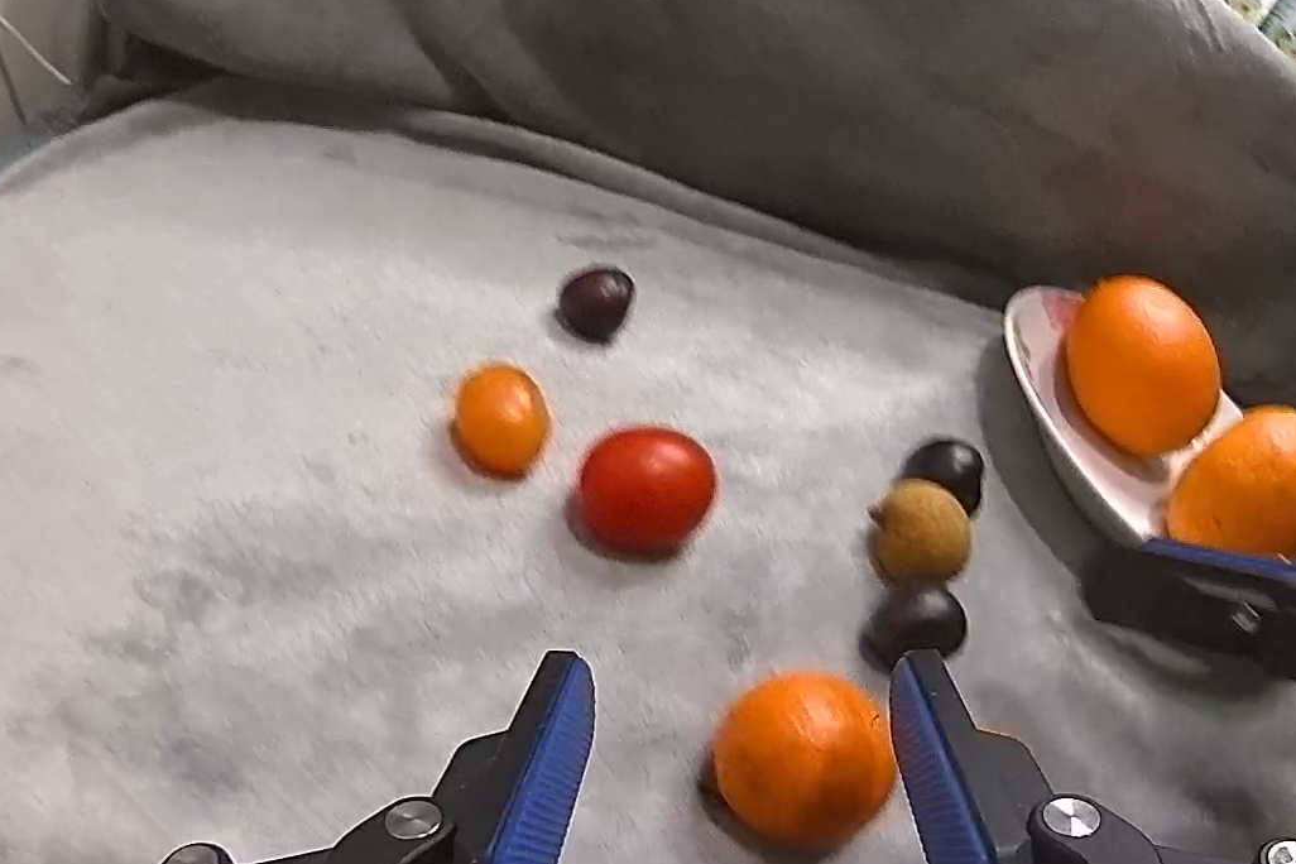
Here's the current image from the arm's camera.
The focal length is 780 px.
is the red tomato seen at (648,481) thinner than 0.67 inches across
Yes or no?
No.
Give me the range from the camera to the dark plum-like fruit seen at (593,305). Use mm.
Maybe 226 millimeters.
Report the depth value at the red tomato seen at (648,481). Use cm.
I'd estimate 17.5 centimeters.
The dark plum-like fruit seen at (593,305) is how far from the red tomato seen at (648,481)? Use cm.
They're about 7.6 centimeters apart.
